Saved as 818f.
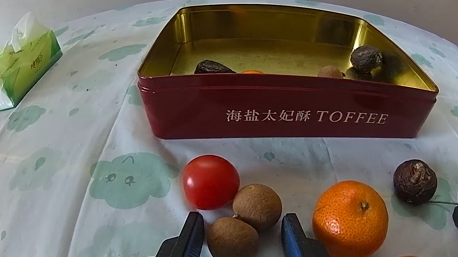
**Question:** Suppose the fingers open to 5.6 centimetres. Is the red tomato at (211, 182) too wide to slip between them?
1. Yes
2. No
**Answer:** 2

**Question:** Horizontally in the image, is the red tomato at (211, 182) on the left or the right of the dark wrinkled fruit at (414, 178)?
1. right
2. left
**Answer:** 2

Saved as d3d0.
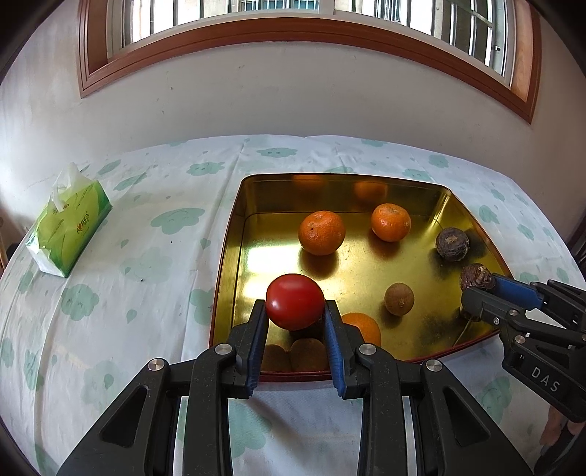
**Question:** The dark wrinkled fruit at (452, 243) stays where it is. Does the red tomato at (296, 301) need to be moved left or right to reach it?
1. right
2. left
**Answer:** 1

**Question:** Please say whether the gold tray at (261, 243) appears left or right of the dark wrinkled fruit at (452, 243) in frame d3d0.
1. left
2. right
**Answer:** 1

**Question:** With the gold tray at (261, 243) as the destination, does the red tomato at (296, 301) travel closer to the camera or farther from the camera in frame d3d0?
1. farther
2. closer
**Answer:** 1

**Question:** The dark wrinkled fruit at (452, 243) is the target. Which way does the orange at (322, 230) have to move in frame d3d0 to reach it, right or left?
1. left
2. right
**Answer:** 2

